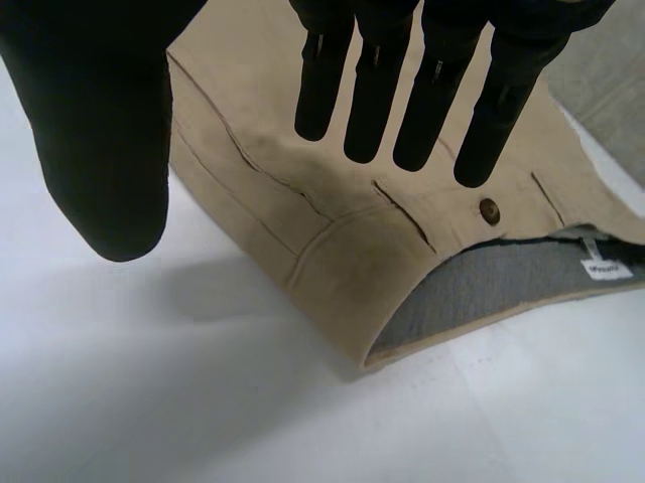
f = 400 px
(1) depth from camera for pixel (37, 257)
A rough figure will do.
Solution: 6 inches
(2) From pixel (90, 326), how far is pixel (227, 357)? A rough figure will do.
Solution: 2 inches
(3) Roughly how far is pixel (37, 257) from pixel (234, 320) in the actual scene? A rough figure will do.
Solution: 3 inches
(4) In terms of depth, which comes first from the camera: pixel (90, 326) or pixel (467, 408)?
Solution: Pixel (90, 326)
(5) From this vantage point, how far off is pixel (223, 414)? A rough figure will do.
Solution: 5 inches
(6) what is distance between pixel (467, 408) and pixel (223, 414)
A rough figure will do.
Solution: 4 inches
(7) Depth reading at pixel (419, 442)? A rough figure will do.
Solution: 6 inches
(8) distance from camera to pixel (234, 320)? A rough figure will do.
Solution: 6 inches
